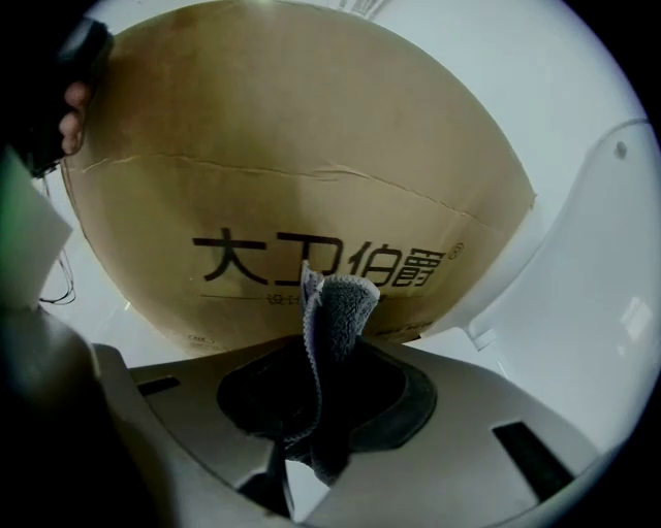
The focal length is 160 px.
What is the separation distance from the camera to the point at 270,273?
171 mm

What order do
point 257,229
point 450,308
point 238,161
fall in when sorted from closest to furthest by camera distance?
point 238,161 → point 257,229 → point 450,308

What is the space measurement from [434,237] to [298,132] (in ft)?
0.642

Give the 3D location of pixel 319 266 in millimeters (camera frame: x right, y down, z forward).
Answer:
(-17, 7, 180)

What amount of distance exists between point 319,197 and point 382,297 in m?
0.188

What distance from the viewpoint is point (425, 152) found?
0.380ft

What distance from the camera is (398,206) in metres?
0.151

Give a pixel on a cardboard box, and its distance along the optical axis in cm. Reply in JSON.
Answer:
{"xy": [309, 174], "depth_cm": 11.7}

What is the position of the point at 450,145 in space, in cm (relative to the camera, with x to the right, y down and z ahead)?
(11.6, -11.4, 11.1)

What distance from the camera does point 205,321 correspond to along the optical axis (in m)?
0.203

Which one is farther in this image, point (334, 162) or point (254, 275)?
point (254, 275)

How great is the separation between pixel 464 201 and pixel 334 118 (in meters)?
0.180

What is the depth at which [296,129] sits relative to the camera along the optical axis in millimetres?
93

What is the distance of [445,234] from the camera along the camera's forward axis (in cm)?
18.6

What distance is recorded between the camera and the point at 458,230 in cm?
18.5

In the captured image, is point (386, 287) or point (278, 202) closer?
point (278, 202)

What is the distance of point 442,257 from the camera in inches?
8.44

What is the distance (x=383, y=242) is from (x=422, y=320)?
1.017ft
